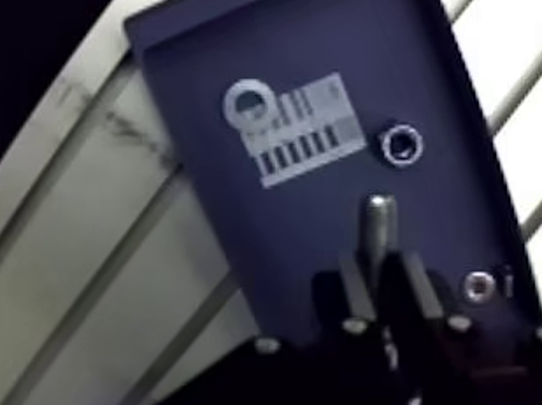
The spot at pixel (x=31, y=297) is 0.000 m above the tabletop.
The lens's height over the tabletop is 0.305 m.
